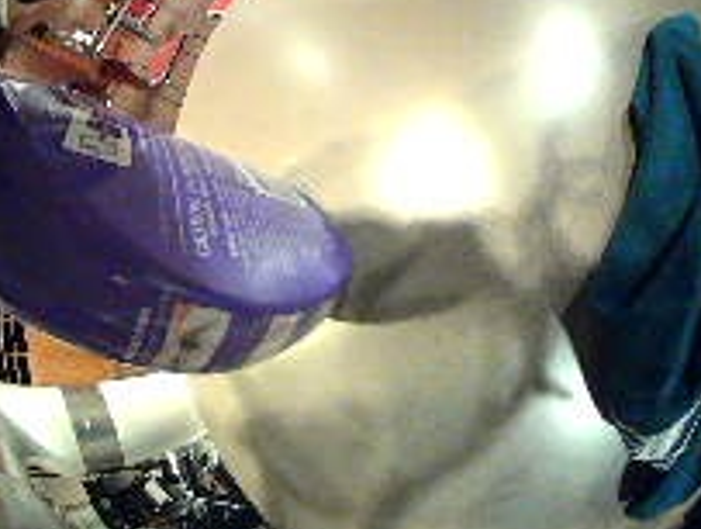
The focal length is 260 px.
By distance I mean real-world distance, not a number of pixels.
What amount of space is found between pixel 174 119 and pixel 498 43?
255.0cm

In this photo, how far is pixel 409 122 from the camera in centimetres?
12.4

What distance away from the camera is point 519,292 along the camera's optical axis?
0.104 m

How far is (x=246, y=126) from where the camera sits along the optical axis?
6.87 inches

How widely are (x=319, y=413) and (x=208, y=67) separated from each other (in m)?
0.343

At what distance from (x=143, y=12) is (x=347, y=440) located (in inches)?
187.24

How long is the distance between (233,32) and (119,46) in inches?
198.70

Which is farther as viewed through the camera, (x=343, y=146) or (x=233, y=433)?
(x=233, y=433)

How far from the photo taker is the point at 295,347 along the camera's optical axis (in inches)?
5.93

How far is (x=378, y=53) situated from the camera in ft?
0.427

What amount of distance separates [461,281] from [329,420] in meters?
0.103

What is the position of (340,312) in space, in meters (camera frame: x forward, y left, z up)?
(0.139, 0.005, -0.026)

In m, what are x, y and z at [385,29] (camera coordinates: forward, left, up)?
(0.128, -0.027, 0.153)

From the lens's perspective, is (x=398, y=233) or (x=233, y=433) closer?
(x=398, y=233)

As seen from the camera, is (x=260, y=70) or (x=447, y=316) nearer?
(x=447, y=316)

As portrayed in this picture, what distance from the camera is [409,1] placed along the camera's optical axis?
0.393 feet

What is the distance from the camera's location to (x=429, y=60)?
117 mm

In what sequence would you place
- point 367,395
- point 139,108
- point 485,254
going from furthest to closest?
point 139,108, point 367,395, point 485,254

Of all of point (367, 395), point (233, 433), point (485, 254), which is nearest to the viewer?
point (485, 254)

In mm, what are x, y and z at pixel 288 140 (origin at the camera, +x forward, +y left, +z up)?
(156, 41, 82)

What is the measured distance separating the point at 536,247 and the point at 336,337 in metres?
0.106

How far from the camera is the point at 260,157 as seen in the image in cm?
16.6

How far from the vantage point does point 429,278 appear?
0.121 m
